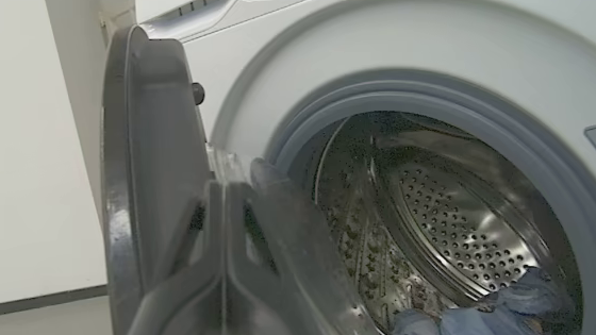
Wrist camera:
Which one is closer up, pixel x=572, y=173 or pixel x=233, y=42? pixel x=572, y=173
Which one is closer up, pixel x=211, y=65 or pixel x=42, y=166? pixel x=211, y=65
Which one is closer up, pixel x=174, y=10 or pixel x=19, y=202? pixel x=174, y=10
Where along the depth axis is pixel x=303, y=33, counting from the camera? 41.6 centimetres
